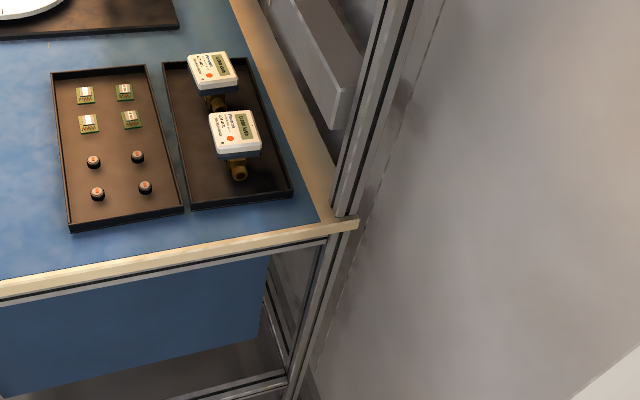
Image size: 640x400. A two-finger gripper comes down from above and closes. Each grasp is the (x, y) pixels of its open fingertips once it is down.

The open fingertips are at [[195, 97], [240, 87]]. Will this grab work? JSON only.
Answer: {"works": true}

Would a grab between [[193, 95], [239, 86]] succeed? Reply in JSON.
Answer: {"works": true}

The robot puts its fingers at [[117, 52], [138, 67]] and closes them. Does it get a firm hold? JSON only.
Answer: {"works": false, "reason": "misses"}

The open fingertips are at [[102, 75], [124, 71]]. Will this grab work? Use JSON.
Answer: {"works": false, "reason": "too_narrow"}

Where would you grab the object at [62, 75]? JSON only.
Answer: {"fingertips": [[85, 67], [105, 83]]}

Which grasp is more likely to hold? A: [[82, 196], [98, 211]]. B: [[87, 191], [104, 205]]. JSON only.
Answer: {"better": "B", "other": "slips"}

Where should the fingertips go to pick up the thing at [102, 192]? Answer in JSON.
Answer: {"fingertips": [[83, 199], [112, 194]]}

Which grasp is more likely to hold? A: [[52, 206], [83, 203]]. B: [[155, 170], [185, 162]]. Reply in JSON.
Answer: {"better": "A", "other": "blocked"}

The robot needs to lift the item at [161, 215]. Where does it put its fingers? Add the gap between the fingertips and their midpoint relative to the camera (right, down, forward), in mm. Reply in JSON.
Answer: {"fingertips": [[56, 191], [77, 186]], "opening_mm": 32, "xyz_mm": [-400, -17, 910]}

